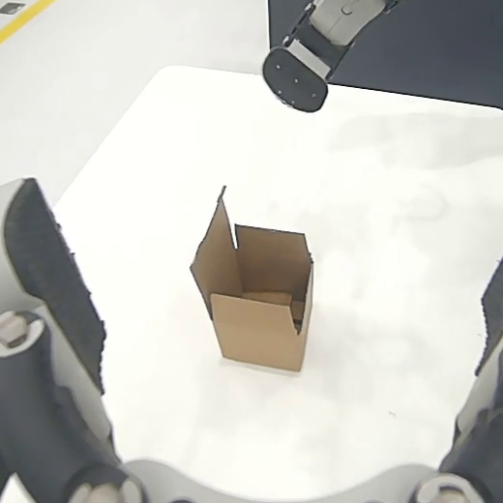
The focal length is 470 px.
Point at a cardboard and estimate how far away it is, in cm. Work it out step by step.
Pixel: (256, 282)
Edge pixels: (237, 360), (263, 228)
Apparent size = √((263 - 237)² + (360 - 228)²) = 135 px
Real size ≈ 13.2 cm
Depth = focal length × real size / apparent size = 470 × 13.2 / 135 = 46.0 cm
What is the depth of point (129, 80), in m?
1.973
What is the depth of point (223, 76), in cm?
80.6
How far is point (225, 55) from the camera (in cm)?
209.8
